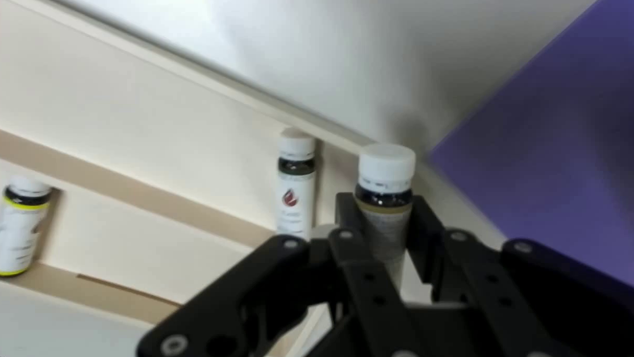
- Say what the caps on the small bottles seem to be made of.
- white plastic
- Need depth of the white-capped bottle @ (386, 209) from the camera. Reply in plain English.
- 14.9 centimeters.
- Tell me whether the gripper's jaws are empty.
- no
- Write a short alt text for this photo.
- A black robotic gripper holds a small bottle, with two more bottles lying nearby.
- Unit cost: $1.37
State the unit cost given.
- $1.37
